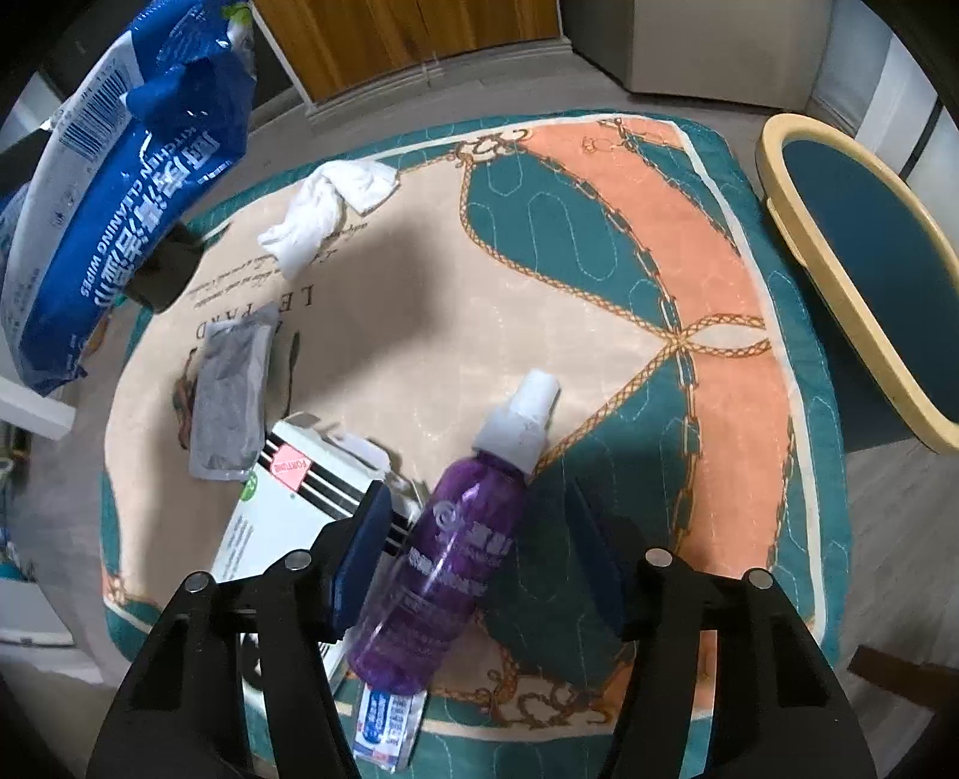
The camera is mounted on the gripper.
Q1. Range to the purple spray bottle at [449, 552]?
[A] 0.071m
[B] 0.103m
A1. B

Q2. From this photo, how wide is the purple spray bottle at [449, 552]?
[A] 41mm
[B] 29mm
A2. B

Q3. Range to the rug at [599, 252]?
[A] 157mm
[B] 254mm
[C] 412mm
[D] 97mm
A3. A

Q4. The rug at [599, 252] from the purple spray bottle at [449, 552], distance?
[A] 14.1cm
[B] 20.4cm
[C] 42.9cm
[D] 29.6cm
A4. A

